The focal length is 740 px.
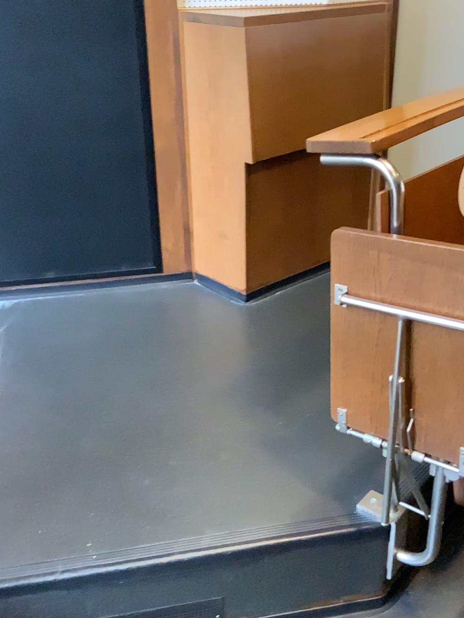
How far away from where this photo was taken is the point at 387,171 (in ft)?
4.48

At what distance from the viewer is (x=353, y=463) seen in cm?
168

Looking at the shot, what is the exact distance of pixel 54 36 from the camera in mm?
2191

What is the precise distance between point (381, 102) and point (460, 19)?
0.58 meters

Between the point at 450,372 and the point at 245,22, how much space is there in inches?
51.3

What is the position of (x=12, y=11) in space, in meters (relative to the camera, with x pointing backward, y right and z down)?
(-2.14, -0.63, -0.86)

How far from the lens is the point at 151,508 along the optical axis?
1574 mm

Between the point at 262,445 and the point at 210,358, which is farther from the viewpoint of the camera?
the point at 210,358

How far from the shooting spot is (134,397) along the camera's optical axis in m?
1.97

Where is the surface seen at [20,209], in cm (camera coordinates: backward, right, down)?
(-240, -68, -32)

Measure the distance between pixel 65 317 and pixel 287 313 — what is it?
71cm

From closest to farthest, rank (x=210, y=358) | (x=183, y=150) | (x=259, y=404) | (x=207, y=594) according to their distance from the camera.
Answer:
1. (x=207, y=594)
2. (x=259, y=404)
3. (x=210, y=358)
4. (x=183, y=150)

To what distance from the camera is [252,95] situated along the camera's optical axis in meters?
2.16

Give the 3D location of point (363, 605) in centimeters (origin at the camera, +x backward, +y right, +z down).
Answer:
(-161, 28, 63)

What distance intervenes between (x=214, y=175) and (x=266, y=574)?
1290 mm

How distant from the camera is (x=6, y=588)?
55.7 inches

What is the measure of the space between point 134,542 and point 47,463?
347mm

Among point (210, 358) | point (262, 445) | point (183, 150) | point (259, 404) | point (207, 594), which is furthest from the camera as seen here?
point (183, 150)

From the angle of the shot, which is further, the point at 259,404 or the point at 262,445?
the point at 259,404

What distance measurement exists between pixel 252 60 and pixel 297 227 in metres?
0.62

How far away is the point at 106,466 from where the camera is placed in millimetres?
1707

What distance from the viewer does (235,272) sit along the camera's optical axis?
244 centimetres
